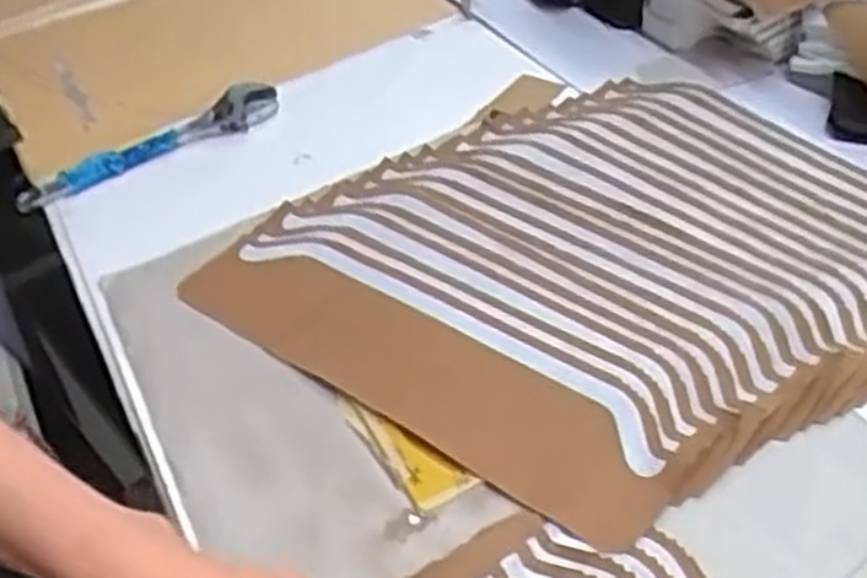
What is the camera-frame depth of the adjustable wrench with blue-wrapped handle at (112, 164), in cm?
88.3
